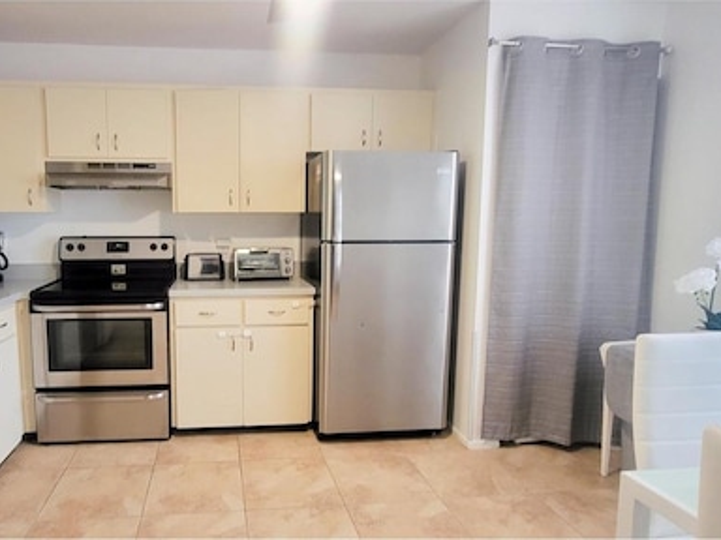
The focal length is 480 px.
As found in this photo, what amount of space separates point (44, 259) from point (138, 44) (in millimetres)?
1534

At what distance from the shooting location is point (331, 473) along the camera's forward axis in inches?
96.5

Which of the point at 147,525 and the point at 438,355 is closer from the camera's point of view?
the point at 147,525

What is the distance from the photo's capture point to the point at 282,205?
9.80 feet

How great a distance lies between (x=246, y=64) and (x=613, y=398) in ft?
9.18

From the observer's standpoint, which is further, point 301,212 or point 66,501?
point 301,212

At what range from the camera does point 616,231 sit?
2.83 metres

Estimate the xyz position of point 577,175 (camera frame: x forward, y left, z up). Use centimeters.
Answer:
(273, -106, 48)

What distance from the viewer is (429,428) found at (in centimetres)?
292

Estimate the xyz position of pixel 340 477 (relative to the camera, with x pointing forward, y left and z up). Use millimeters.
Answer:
(2427, 117, -1031)

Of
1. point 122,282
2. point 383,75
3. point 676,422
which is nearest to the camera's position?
point 676,422

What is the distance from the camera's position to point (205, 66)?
3.06m

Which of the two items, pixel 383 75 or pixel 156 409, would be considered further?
pixel 383 75

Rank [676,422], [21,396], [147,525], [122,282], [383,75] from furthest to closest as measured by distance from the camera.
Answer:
[383,75], [122,282], [21,396], [147,525], [676,422]

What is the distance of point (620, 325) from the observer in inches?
114

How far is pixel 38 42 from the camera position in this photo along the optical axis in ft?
8.93

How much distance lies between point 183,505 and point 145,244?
1.60 m

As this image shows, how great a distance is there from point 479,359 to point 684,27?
195 centimetres

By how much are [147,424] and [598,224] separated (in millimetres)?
2653

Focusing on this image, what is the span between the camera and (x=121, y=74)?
2.91m

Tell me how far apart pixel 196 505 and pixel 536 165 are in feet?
7.63

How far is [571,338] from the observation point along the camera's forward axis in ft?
9.16

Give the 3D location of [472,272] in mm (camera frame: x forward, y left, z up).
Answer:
(2796, -572, -16)
